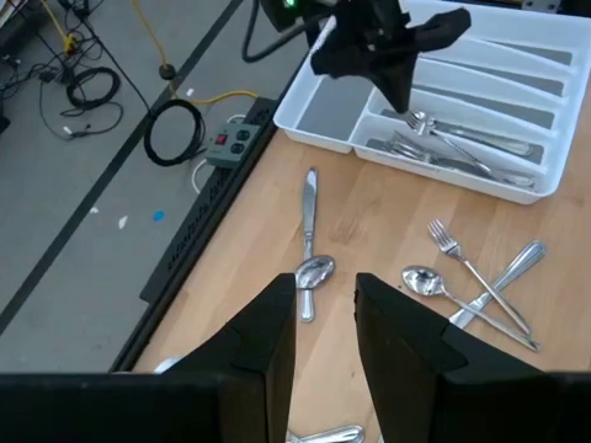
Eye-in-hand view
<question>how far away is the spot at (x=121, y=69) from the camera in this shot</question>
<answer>215.9 centimeters</answer>
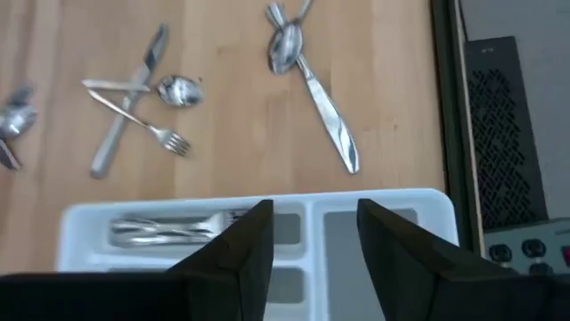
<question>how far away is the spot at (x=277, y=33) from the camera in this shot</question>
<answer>34.7 centimeters</answer>
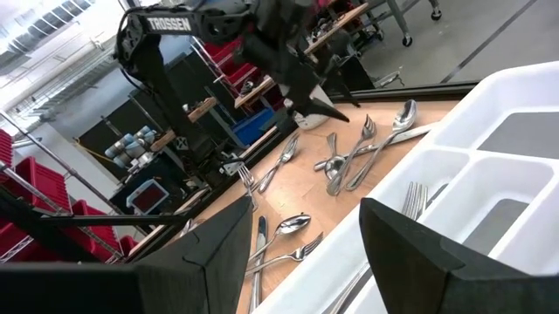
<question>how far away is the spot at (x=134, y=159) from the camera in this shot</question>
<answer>274.5 centimeters</answer>
